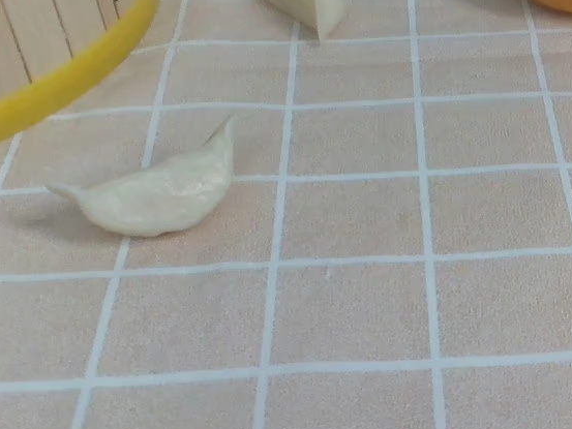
distance camera to the spot at (x=331, y=248): 30 cm
the spot at (x=407, y=57) z-depth: 37 cm
the spot at (x=3, y=287) z-depth: 30 cm
distance from camera to the spot at (x=568, y=132): 32 cm
the spot at (x=564, y=40) depth estimate: 36 cm
